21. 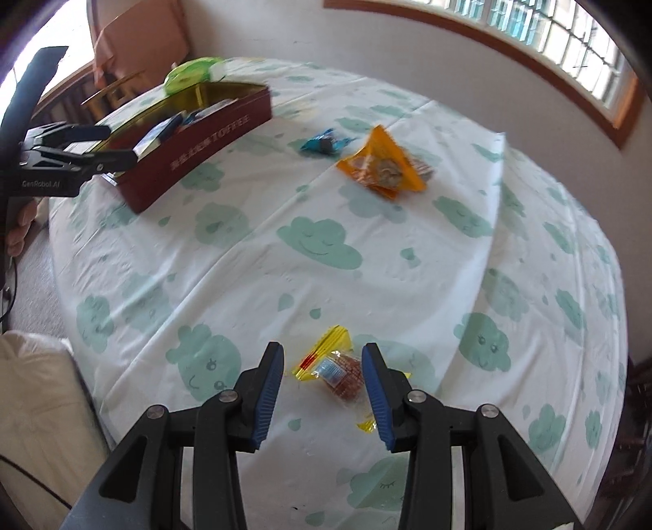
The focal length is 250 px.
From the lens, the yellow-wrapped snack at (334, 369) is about 13.0cm away.
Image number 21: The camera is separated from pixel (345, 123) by 29.9cm.
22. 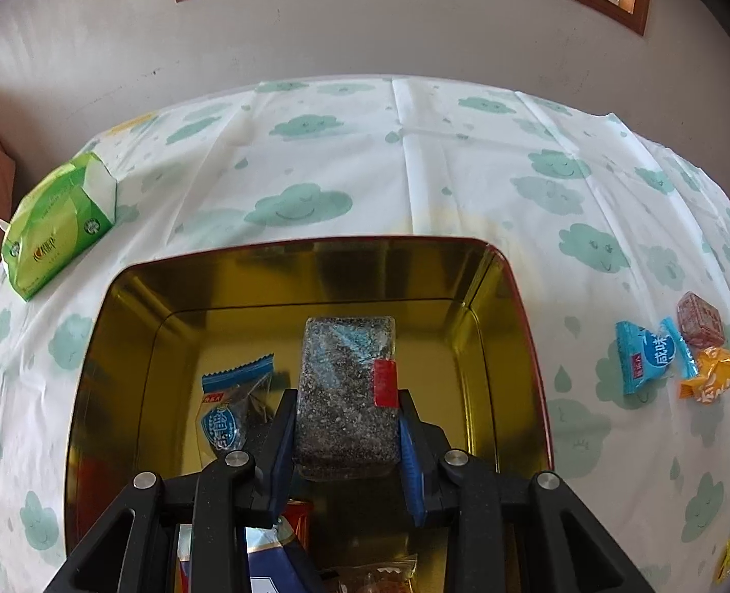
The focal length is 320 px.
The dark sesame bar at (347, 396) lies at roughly 10.3cm from the camera.
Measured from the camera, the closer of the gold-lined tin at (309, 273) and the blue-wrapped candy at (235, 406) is the blue-wrapped candy.
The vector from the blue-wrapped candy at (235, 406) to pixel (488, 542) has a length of 10.1cm.
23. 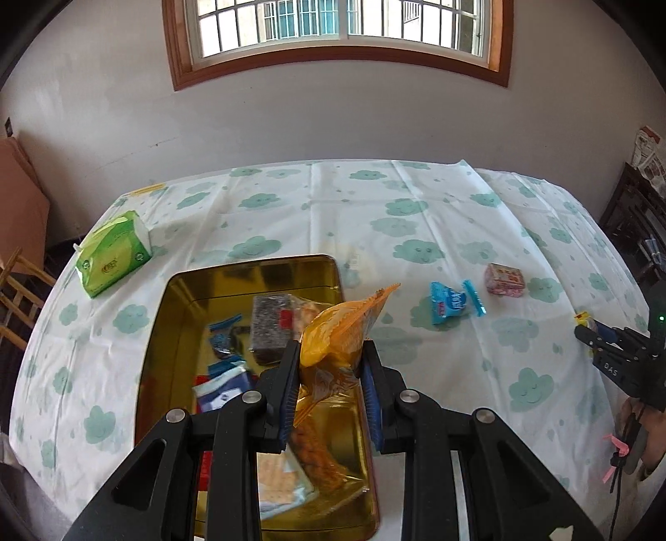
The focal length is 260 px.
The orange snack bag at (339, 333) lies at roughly 10.0cm from the camera.
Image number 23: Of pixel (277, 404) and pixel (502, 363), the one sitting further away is pixel (502, 363).
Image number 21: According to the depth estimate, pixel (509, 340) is 16.4cm from the camera.
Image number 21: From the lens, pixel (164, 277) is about 17.4cm away.
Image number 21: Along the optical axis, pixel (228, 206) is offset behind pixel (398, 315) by 4.2cm.
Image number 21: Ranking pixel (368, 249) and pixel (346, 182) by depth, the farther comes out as pixel (346, 182).
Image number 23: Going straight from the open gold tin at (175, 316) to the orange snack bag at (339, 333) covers 21.3cm.
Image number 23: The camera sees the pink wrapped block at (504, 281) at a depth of 24.7cm.
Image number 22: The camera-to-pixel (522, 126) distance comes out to 26.9cm.
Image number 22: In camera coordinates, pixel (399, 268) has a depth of 13.2cm.
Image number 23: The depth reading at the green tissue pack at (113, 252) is 27.5cm.
